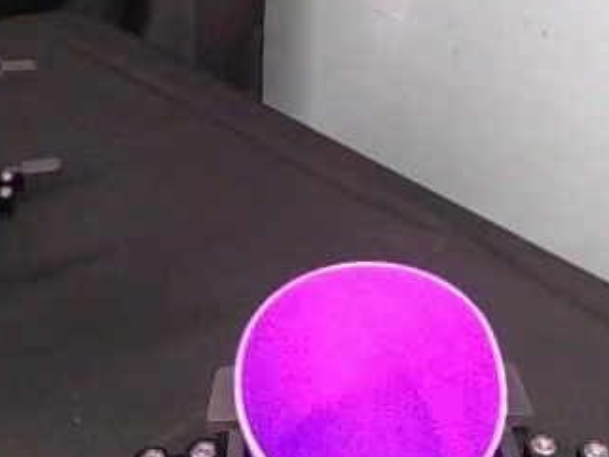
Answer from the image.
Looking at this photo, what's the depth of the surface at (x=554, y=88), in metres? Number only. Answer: 0.744
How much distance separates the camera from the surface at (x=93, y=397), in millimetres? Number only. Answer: 394
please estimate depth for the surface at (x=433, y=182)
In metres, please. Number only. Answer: 0.923
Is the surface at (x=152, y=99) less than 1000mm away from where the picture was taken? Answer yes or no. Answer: yes
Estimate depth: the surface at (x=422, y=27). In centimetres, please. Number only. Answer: 84.2
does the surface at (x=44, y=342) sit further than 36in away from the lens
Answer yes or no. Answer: no
